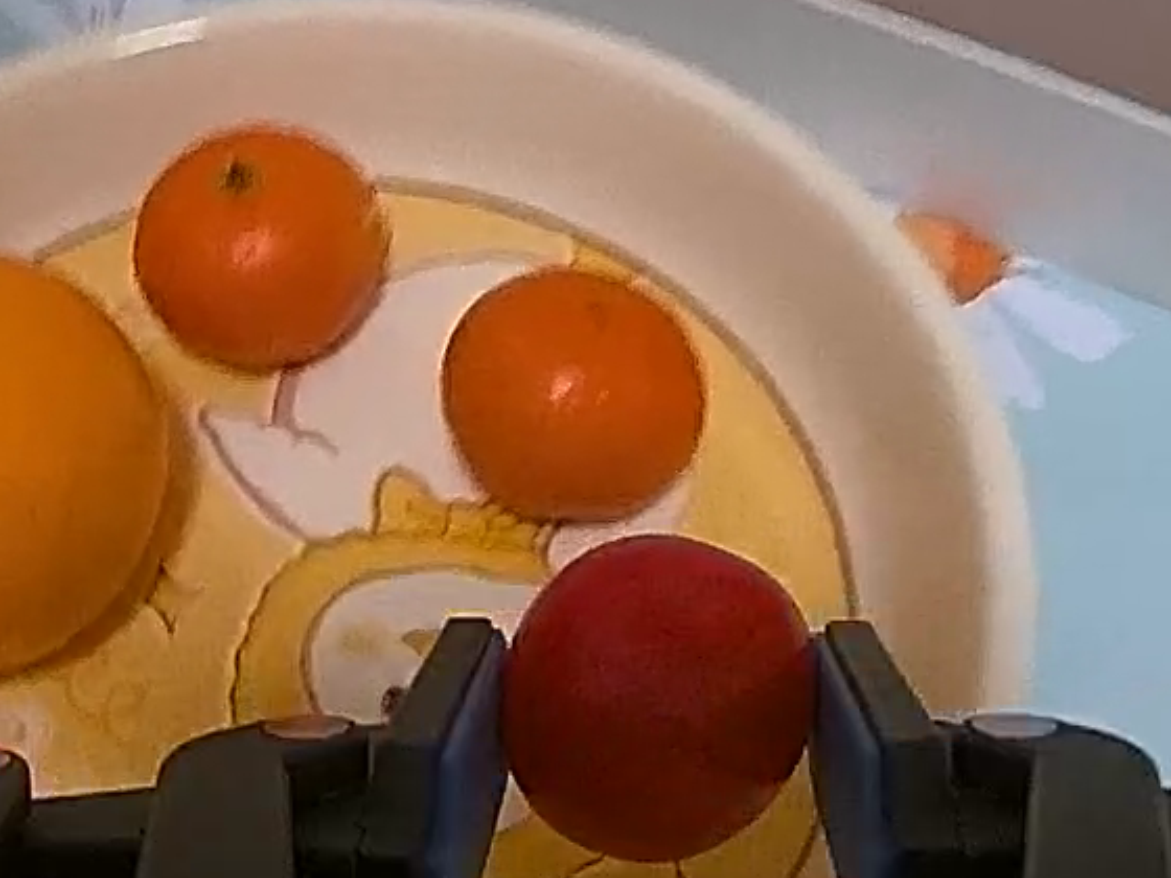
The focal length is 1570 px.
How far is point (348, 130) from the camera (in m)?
0.259
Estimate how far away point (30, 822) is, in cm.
9.0
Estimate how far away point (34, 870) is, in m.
0.087
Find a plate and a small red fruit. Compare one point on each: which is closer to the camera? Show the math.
Plate: pixel (515, 139), depth: about 25.4 cm
Small red fruit: pixel (653, 715), depth: about 12.9 cm
Comparison: 12.9 < 25.4
Closer to the camera: small red fruit
